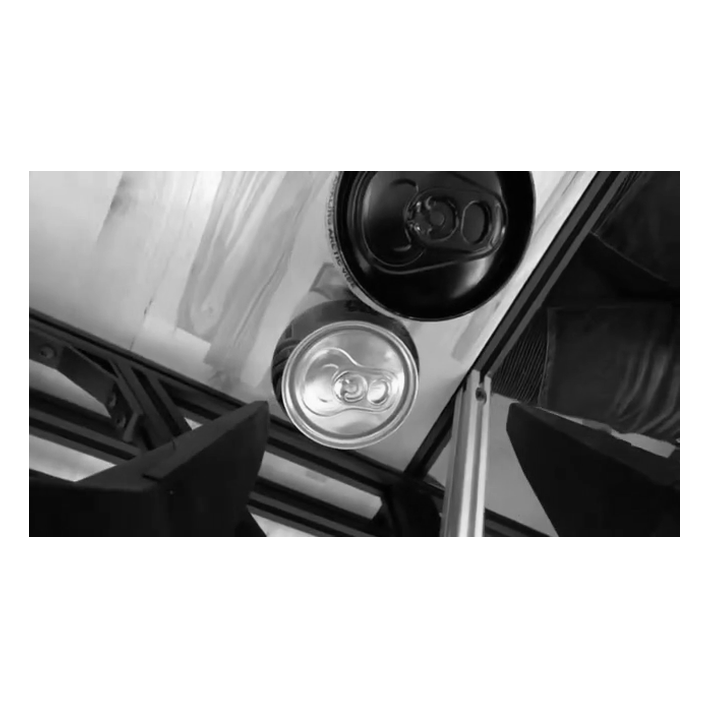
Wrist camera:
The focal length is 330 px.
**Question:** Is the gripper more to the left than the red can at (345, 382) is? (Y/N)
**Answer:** N

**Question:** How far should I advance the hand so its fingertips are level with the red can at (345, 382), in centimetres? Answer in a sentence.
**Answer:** Measured along the approach axis, the fingertips are short of the red can at (345, 382) by 2.0 cm.

